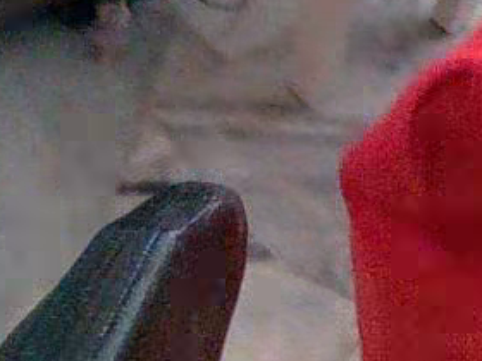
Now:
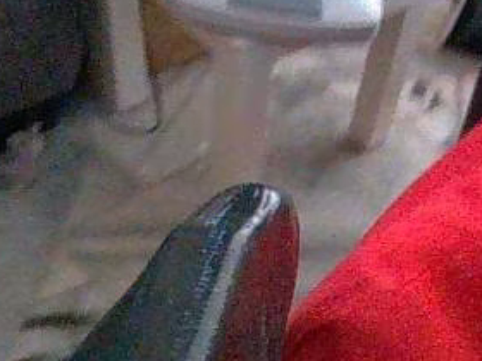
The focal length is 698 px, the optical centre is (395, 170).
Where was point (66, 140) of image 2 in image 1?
[151, 11]
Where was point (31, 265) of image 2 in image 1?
[123, 135]
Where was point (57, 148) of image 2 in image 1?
[143, 19]
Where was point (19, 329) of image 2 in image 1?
[115, 193]
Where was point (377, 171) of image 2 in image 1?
hidden
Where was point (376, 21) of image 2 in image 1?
out of view
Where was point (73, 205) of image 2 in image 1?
[160, 78]
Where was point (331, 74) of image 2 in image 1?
out of view
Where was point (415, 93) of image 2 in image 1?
out of view
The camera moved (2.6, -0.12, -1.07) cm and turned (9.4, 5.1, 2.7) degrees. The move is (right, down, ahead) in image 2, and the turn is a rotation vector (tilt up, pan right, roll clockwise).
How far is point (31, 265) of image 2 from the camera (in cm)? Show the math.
Match in image 1: (123, 135)
Lens distortion: small
Without the rotation = (123, 135) rotated by (-9.4, -5.1, -2.7) degrees = (48, 266)
Parallax in x = 48 − 31 = 17 px
Pixels from centre = 48 − 395 = -347 px
Depth = (focal length × move right − pixels from centre × move ahead) ÷ parallax = (698 × 2.6 − (-347) × (-1.07)) ÷ 17 = (1814.8 − 371.29) ÷ 17 = 1443.51 ÷ 17 = 84.9 cm
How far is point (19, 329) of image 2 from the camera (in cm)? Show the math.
Match in image 1: (115, 193)
Lens distortion: small
Without the rotation = (115, 193) rotated by (-9.4, -5.1, -2.7) degrees = (37, 328)
Parallax in x = 37 − 19 = 18 px
Pixels from centre = 37 − 395 = -358 px
Depth = (focal length × move right − pixels from centre × move ahead) ÷ parallax = (698 × 2.6 − (-358) × (-1.07)) ÷ 18 = (1814.8 − 383.06) ÷ 18 = 1431.74 ÷ 18 = 79.5 cm
